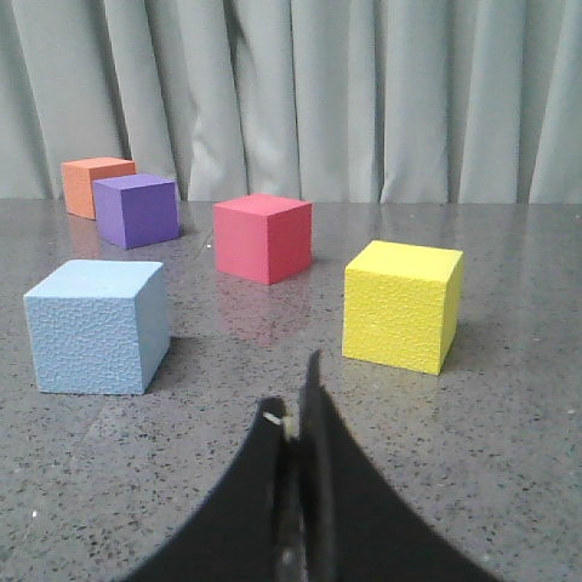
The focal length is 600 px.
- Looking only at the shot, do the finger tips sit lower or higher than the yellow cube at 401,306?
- Lower
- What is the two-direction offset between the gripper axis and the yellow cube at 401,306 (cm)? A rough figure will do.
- Right: 6 centimetres, down: 7 centimetres
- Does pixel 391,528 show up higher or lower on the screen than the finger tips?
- Lower
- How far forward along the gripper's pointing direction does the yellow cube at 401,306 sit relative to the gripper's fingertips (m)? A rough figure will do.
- 0.22 metres
